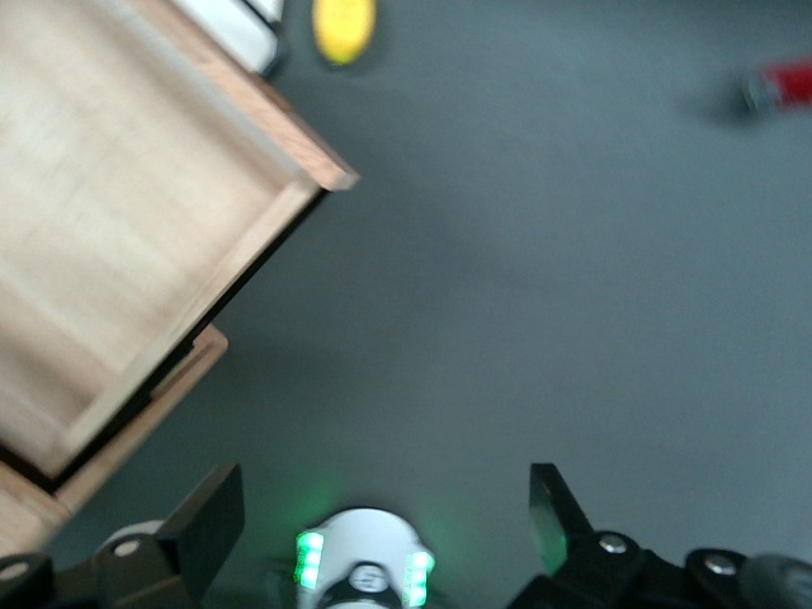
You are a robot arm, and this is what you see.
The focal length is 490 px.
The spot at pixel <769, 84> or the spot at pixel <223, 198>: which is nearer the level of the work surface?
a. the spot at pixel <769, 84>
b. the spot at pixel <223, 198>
a.
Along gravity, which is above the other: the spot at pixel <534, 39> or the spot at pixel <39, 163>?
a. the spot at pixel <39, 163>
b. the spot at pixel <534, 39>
a.
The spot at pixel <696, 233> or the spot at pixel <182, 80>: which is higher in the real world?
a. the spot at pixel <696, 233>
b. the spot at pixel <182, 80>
b.
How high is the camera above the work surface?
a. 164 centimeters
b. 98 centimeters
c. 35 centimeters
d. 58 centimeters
d.
